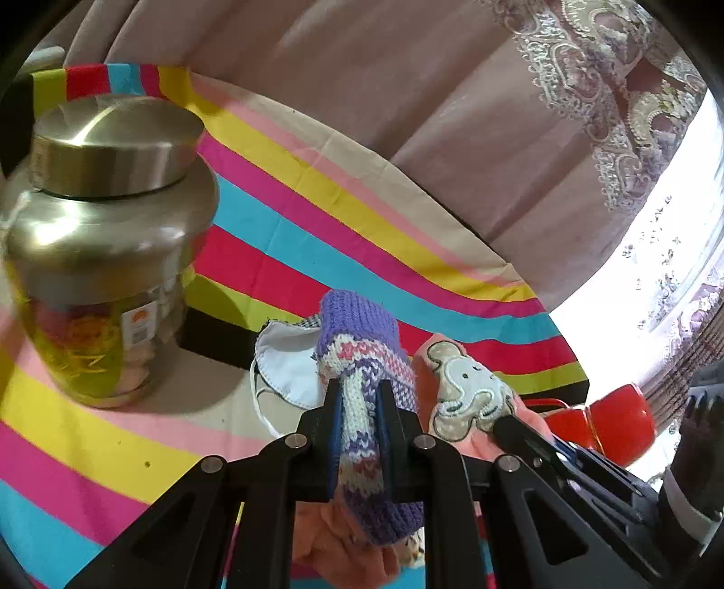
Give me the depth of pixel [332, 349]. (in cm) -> It's 12.8 cm away.
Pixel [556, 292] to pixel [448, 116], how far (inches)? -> ~18.3 in
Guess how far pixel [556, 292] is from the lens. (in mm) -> It's 542 mm away.
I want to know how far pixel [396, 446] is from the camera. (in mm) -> I'd say 80 mm.
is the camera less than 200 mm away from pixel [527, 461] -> yes
